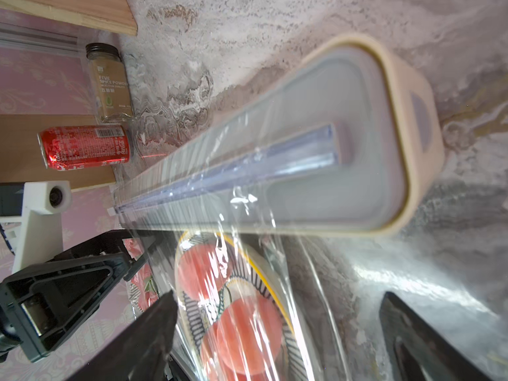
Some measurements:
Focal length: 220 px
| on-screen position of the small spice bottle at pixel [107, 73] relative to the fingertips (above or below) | above |
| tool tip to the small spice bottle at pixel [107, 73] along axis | 31.0 cm |
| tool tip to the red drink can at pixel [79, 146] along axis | 27.0 cm |
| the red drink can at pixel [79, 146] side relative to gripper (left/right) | left |
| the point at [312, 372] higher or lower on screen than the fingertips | lower |
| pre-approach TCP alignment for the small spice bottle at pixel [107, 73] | left 26.1 cm, then up 7.0 cm |
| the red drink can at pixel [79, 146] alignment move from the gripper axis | left 31.2 cm, then down 2.7 cm |
